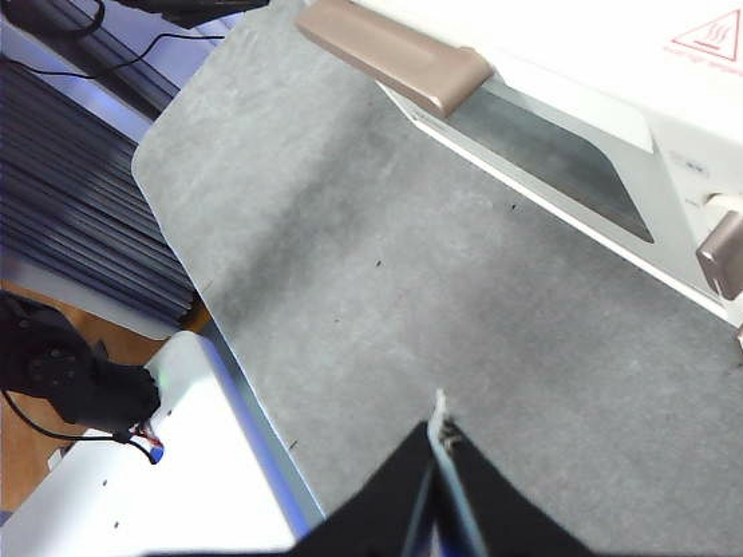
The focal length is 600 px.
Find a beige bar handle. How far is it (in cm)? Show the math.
Location: (433, 72)
Opposite edges: (374, 78), (405, 27)
Span in pixels = sqrt((405 - 374)^2 + (78 - 27)^2) = 60 px
True span: about 2.6 cm
Distance from the camera = focal length * true span / span in pixels = 600 * 2.6 / 60 = 26.0 cm
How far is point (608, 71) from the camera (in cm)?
18.5
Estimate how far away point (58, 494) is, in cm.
60.8
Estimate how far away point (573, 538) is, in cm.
8.3
